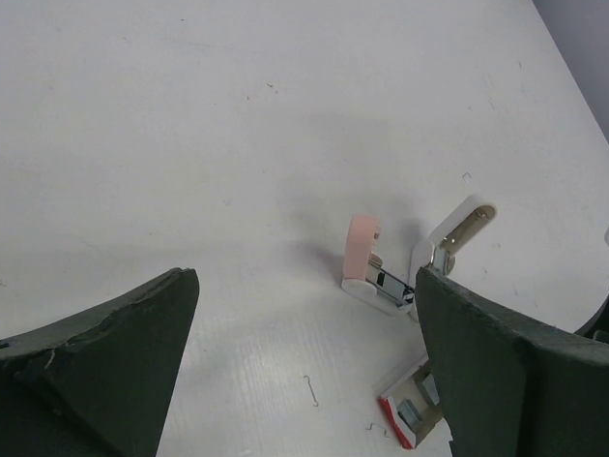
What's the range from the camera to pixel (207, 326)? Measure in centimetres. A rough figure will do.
23 cm.

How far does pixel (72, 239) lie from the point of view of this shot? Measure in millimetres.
213 mm.

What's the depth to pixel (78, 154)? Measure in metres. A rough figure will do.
0.23 m.

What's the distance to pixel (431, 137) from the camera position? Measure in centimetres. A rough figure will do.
40 cm.

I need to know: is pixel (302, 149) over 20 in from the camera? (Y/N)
N.

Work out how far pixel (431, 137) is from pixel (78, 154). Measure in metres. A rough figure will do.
0.33 m.

